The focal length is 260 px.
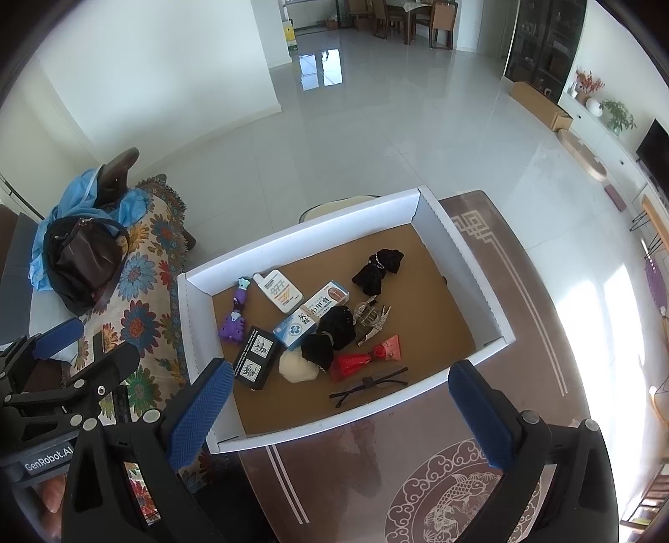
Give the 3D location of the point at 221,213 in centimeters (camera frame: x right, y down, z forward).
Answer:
(-64.1, -40.2, 125.9)

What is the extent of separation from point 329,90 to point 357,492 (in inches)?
97.37

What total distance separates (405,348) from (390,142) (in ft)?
4.510

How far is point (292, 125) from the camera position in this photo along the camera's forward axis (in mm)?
1523

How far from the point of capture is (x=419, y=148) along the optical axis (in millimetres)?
1331

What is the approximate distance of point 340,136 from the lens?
1.419 m

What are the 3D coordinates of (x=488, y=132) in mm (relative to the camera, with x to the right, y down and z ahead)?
(1101, -1135, 1403)

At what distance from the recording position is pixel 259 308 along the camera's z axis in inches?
18.89

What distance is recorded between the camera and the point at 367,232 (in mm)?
506

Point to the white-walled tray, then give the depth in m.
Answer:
[301, 226], 0.424 m

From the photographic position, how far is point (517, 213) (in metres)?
1.113

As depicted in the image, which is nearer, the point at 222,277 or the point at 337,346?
the point at 337,346

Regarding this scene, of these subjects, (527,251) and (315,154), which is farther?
(315,154)

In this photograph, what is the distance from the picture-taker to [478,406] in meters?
0.079

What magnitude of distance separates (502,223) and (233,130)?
6.328 ft

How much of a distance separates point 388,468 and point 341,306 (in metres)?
0.299

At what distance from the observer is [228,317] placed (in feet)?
1.509

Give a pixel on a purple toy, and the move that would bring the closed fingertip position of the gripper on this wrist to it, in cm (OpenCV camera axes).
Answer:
(234, 318), offset (-19.8, 2.2, 32.7)

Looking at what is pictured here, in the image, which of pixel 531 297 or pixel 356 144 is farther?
pixel 356 144
